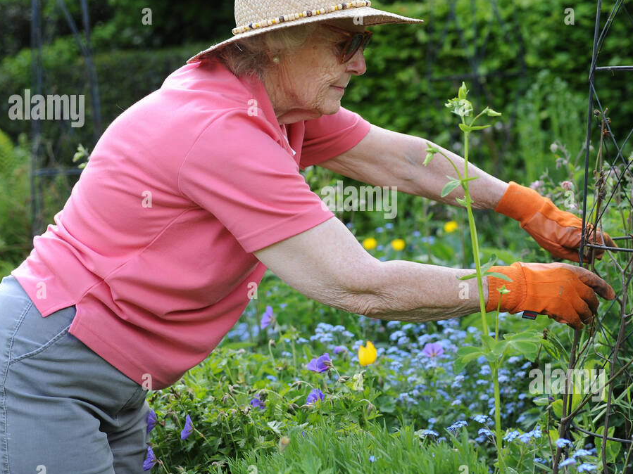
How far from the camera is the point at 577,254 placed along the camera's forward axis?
2.33 meters

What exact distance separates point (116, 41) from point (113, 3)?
54 cm

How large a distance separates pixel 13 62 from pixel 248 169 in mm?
7877

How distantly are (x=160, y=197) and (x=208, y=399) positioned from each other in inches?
32.7

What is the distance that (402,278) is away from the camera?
70.8 inches

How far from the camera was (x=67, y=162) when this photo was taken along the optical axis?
25.8ft

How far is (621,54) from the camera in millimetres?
5576

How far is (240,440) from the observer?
2.25 m

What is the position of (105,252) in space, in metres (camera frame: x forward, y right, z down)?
(1.94, -0.51, 0.04)

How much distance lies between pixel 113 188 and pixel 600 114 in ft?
4.09

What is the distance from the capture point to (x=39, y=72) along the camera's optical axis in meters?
5.79

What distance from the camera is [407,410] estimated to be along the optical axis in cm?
267

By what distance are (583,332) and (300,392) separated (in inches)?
35.8

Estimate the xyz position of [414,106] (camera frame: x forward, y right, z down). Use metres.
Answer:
(6.29, 0.78, -1.04)

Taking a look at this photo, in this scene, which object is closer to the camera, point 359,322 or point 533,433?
point 533,433

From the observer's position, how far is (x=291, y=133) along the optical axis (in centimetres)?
226

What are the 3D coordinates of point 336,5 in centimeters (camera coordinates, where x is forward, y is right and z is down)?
(186, 5, -54)

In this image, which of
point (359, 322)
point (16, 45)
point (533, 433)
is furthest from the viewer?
point (16, 45)

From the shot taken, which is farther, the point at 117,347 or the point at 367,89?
the point at 367,89

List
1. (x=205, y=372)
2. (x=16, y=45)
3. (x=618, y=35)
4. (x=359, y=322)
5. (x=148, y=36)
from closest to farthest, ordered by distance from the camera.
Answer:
(x=205, y=372) → (x=359, y=322) → (x=618, y=35) → (x=148, y=36) → (x=16, y=45)

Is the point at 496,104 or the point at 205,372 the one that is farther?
the point at 496,104

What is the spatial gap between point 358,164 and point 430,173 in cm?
24

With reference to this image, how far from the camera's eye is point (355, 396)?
7.66 feet
